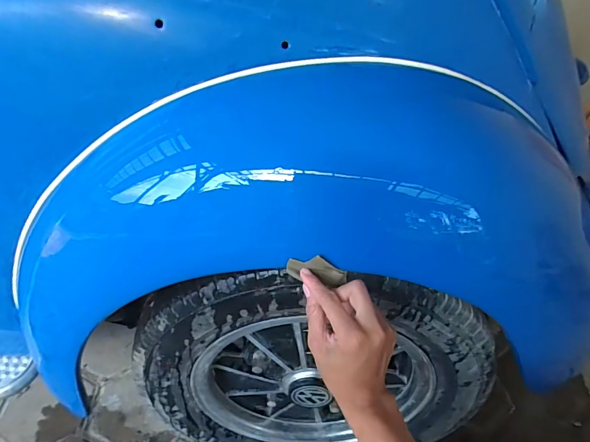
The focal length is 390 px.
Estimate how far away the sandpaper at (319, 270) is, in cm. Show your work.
Edges: (287, 263), (347, 277)
Real size: about 6.6 cm
Size in the image = sqrt((347 - 287)^2 + (277 - 263)^2) = 62 px
Depth = focal length * real size / size in the image = 390 * 6.6 / 62 = 41.5 cm
